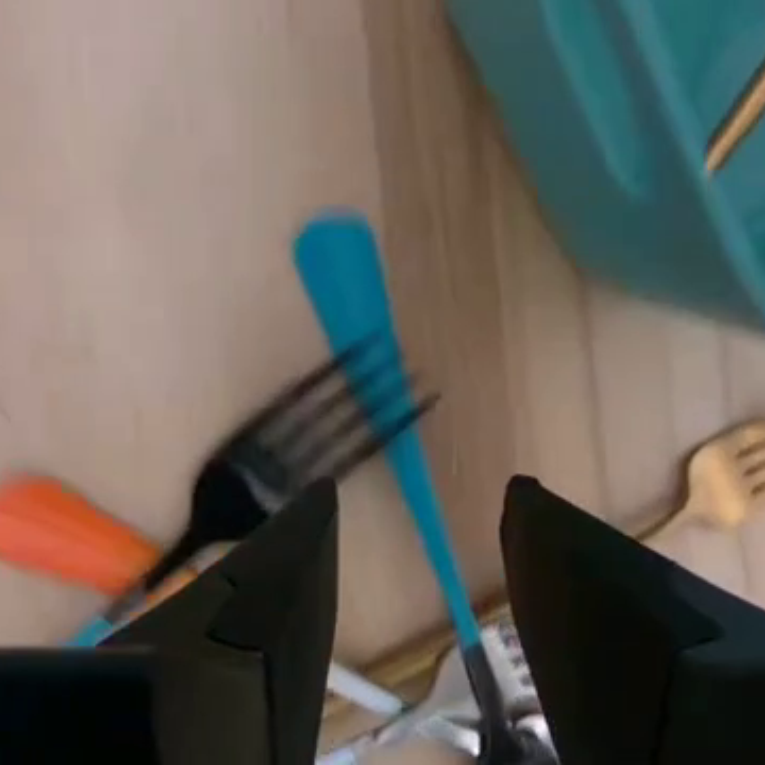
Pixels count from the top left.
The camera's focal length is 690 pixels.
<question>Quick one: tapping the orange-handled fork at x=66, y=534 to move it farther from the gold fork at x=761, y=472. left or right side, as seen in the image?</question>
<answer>right</answer>
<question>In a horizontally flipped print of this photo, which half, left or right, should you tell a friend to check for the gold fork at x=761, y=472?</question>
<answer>left</answer>
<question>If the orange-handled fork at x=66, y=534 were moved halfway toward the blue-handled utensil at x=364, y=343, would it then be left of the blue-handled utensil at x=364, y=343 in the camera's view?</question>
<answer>yes</answer>
